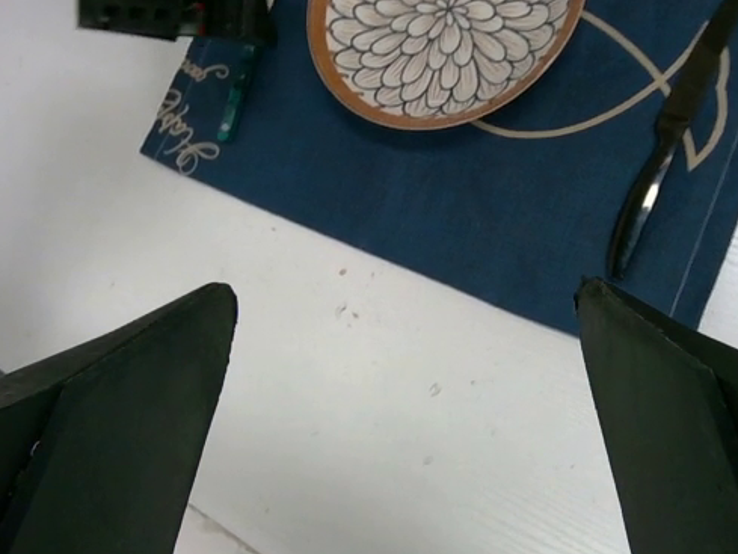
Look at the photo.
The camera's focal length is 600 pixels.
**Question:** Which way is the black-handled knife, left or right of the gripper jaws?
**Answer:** right

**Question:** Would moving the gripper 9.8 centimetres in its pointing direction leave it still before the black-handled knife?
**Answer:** yes

